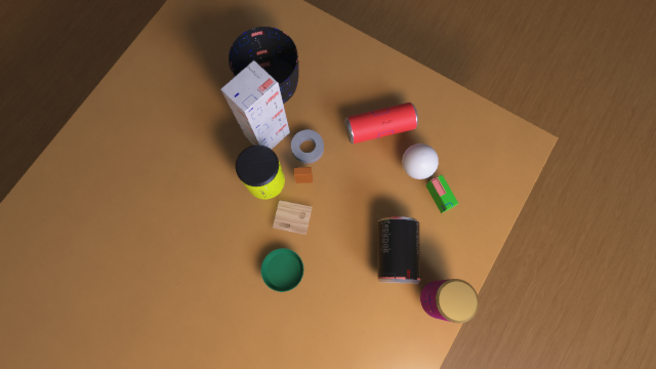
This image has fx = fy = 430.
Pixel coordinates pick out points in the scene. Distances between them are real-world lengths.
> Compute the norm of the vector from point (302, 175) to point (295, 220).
89mm
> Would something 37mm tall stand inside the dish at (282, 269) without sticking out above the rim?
no
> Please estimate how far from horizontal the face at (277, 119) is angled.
90 degrees
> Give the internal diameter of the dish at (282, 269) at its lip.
74mm
